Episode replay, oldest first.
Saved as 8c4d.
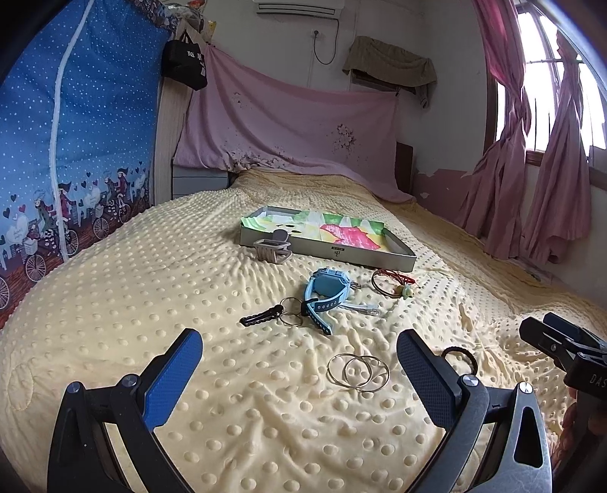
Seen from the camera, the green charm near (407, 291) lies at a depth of 34 cm.
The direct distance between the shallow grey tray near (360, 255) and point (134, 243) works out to 41 cm.
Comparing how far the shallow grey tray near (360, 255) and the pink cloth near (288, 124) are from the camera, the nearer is the shallow grey tray.
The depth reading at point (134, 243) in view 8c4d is 34 cm.
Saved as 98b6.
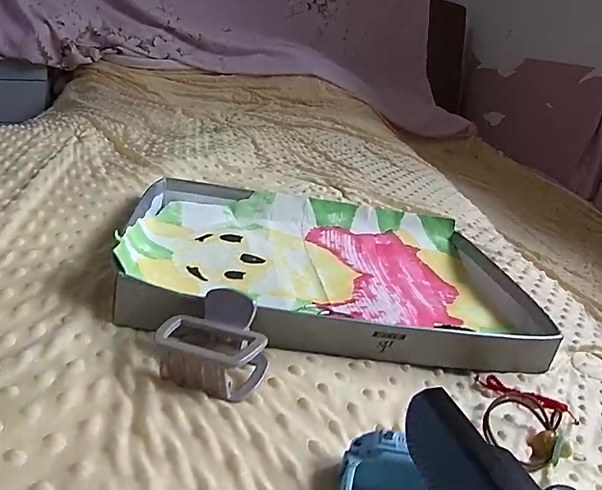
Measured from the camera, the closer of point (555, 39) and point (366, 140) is point (366, 140).
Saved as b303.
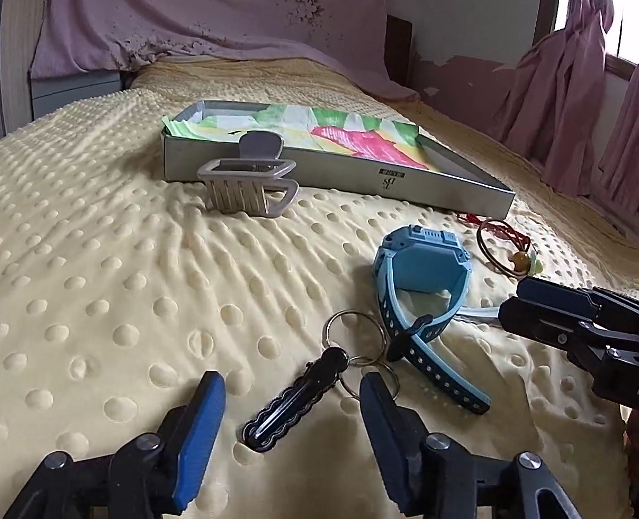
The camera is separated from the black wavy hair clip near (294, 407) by 11 cm.
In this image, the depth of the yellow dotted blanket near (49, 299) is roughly 11 cm.
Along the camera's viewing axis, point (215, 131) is 37 cm out.
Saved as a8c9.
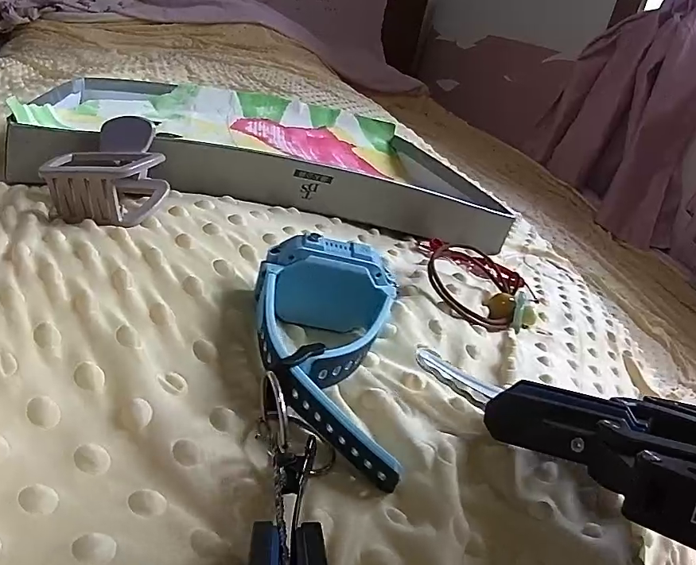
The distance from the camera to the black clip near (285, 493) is 13 cm.
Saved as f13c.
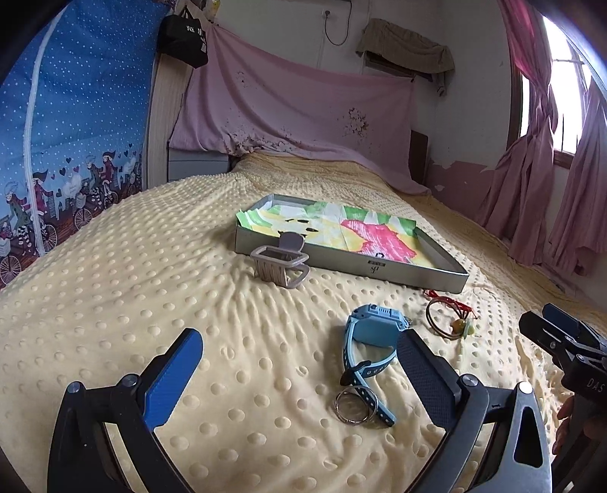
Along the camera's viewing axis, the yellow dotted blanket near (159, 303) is 18 cm out.
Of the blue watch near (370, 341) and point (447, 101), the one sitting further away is point (447, 101).
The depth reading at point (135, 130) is 74 cm.
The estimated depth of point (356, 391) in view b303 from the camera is 12 cm.
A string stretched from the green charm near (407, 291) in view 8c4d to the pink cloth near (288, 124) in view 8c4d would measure 172 cm.
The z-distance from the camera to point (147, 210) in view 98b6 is 46 cm.
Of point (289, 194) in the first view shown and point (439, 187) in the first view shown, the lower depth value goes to point (289, 194) in the first view shown.
